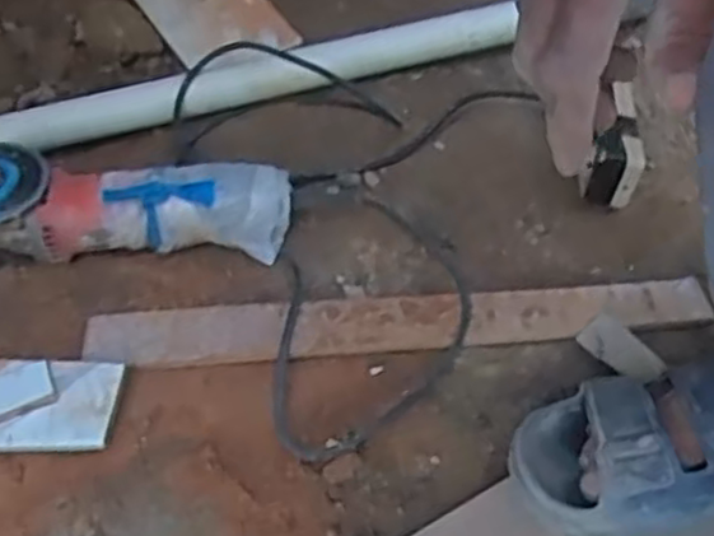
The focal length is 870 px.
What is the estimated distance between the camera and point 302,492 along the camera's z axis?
612 mm

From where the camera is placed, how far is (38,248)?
726mm

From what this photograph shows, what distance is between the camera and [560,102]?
0.982 ft

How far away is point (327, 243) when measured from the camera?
2.514 feet

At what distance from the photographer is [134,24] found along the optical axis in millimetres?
942

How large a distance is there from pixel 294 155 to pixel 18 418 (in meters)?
0.372

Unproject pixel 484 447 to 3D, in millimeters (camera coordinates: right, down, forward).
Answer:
(92, 130, 629)

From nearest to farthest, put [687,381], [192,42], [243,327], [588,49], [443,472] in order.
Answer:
[588,49] → [687,381] → [443,472] → [243,327] → [192,42]

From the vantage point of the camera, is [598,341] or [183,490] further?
[598,341]

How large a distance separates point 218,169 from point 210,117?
0.517 feet

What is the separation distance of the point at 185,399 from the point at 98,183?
0.663 ft

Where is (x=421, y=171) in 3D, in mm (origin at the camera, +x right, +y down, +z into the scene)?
(61, -91, 819)

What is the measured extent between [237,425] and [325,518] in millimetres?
93

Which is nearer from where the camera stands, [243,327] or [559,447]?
[559,447]

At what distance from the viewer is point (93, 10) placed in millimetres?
952

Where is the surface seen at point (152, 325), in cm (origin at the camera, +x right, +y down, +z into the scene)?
(-16.1, 4.5, 68.4)

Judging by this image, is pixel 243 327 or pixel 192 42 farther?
pixel 192 42

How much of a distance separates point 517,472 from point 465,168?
1.144ft

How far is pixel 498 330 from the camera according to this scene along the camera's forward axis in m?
0.689

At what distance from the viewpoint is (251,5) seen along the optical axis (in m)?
1.011

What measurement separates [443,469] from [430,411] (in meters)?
0.044

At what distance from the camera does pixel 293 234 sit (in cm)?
76.6

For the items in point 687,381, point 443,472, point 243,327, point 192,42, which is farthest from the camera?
point 192,42
